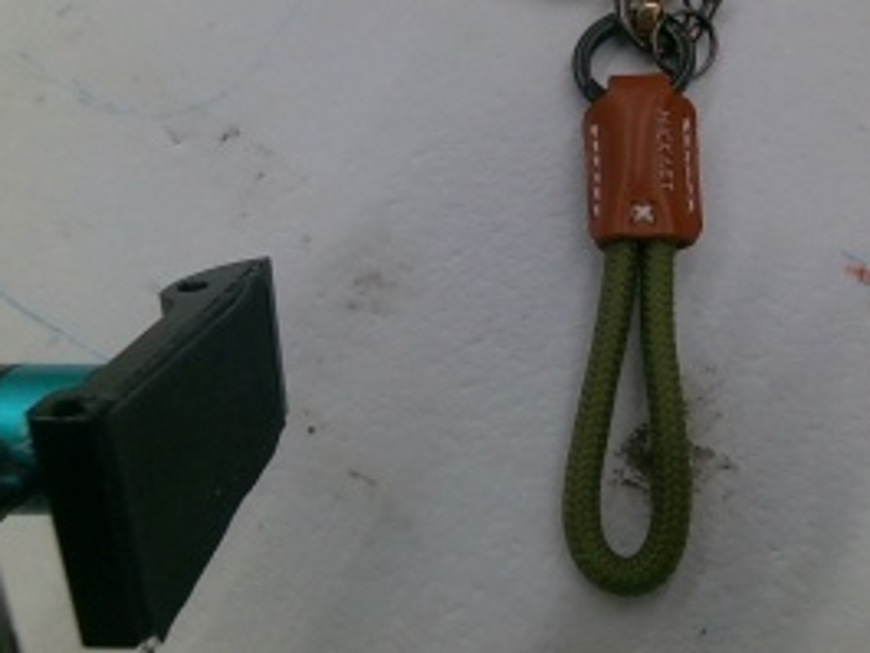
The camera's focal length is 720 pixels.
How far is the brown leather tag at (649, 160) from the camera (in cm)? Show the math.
Actual size ~ 2.3 cm
Edge pixels: (584, 164), (696, 158)
Size in the image = sqrt((696 - 584)**2 + (164 - 158)**2) = 112 px
Distance from the camera = focal length * actual size / size in the image = 720 * 2.3 / 112 = 14.8 cm
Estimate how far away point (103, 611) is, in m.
0.066
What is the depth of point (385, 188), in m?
0.167
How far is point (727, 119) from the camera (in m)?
0.161
